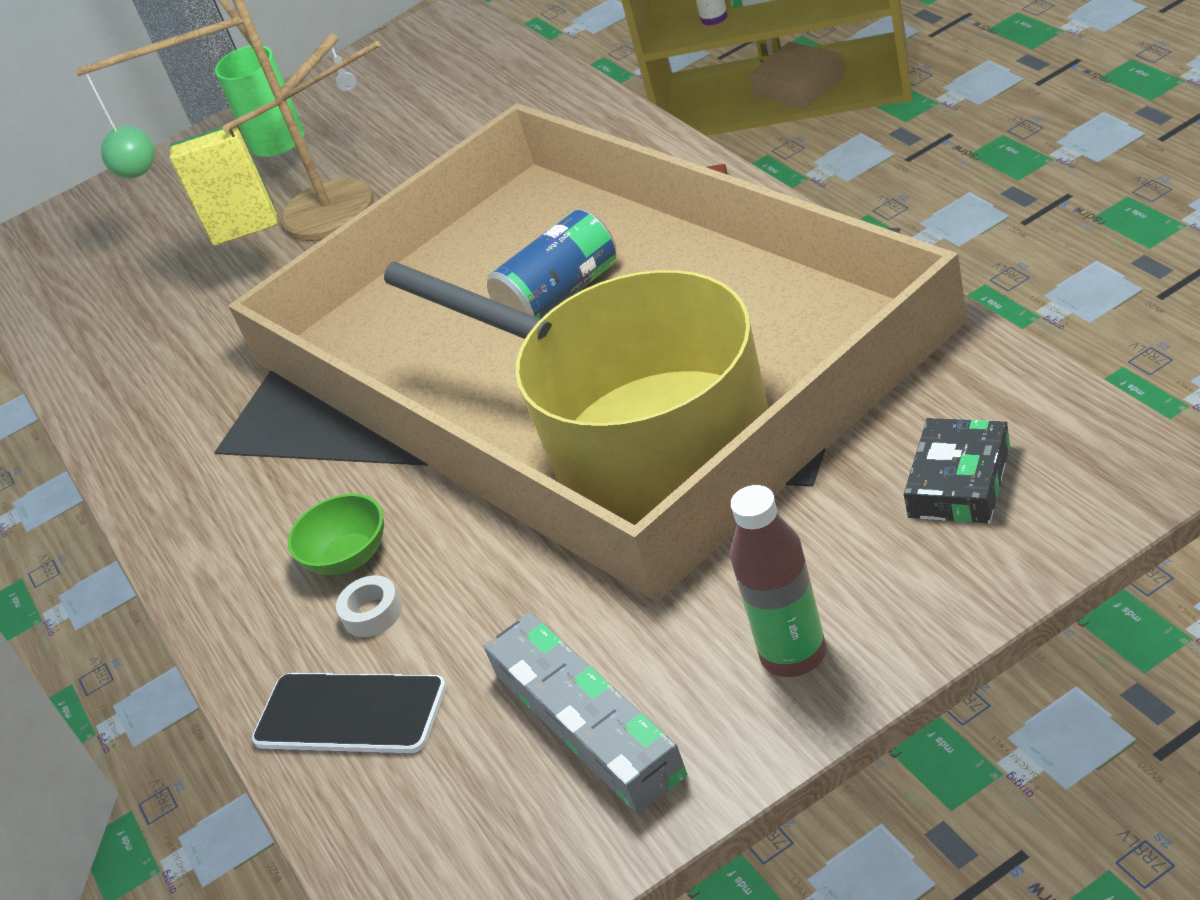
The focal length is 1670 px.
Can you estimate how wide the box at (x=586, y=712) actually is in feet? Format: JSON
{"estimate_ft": 0.2}
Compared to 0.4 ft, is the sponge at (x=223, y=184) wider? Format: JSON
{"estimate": false}
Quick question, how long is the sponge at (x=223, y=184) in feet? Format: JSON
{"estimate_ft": 0.4}
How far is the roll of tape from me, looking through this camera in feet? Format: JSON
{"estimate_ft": 4.5}
